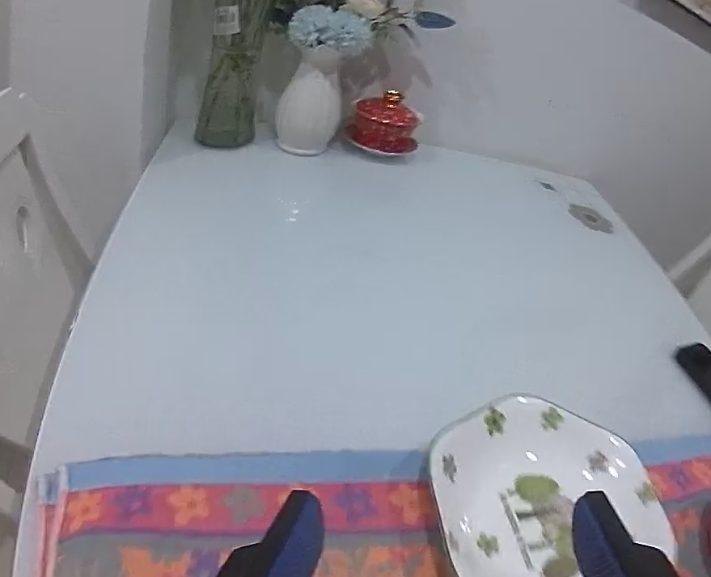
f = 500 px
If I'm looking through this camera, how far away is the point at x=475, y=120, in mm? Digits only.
829

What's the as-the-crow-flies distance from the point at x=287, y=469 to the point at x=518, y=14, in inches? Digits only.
29.7

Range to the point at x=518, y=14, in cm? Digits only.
69.9

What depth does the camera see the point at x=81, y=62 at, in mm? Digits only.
509

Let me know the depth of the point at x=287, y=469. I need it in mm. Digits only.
318

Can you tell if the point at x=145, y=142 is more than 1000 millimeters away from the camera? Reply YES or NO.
NO.

